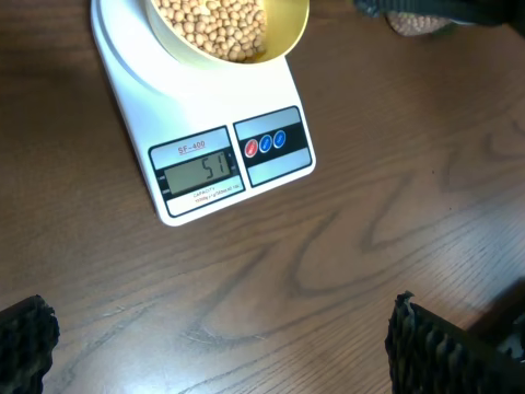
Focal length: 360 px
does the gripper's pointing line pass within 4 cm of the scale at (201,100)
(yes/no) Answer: yes
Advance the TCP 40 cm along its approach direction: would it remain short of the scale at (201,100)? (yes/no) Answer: no
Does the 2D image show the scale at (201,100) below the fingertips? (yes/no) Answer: no
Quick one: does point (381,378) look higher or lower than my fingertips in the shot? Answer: lower
